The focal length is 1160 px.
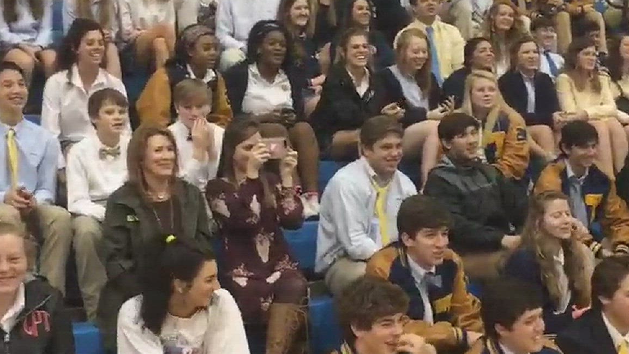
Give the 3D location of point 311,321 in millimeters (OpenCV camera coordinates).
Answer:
(-12, 535, 4319)

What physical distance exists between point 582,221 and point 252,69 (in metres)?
1.85

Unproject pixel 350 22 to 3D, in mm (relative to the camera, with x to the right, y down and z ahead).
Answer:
(208, -895, 6687)

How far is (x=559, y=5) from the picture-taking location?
8566 mm

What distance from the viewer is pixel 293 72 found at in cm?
614

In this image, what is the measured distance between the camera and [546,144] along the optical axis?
19.2 feet

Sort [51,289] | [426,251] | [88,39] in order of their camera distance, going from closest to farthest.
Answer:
[51,289] → [426,251] → [88,39]

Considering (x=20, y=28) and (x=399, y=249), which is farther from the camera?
(x=20, y=28)

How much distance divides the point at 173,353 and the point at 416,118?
263 centimetres

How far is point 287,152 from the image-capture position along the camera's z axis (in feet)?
16.5

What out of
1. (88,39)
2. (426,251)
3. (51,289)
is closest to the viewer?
(51,289)

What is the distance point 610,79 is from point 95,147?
332 cm

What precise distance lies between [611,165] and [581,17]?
9.72ft

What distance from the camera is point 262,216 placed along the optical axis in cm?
435

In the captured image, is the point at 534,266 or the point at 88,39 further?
the point at 88,39

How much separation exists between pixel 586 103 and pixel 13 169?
322 cm

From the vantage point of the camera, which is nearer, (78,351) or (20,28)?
(78,351)

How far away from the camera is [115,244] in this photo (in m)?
4.07

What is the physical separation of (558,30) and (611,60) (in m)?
1.50

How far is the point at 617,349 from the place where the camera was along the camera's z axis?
3.78 meters

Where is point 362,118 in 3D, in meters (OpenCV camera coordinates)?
(0.24, -0.29, 5.77)

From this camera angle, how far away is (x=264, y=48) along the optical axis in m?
5.86

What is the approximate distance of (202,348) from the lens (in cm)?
354
